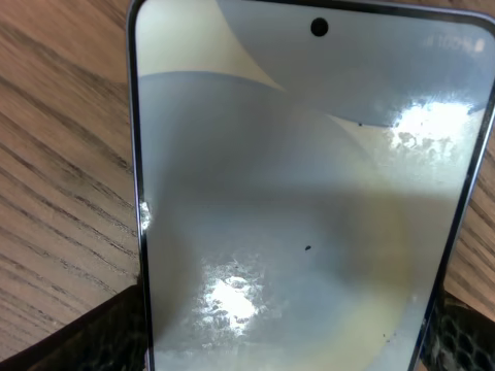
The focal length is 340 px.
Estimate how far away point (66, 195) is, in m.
0.09
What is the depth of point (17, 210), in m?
0.09
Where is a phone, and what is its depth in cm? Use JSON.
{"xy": [315, 103], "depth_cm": 7.2}
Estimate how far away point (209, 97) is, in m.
0.07
